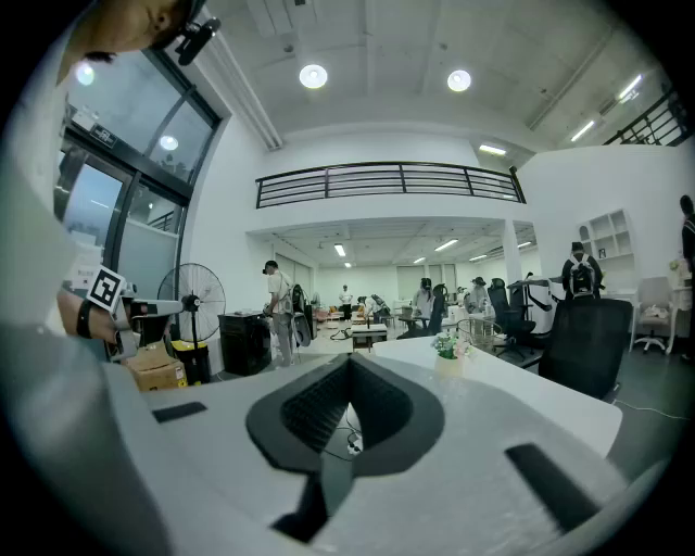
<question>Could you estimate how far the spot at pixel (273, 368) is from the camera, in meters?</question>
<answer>2.13</answer>
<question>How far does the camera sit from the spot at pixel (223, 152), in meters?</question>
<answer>2.08</answer>
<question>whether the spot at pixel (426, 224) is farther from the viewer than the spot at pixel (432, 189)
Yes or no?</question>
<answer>yes</answer>
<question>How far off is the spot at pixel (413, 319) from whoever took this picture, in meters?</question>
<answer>1.98</answer>
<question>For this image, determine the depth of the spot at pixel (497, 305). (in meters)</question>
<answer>1.88</answer>
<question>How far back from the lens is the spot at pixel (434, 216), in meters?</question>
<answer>2.65</answer>
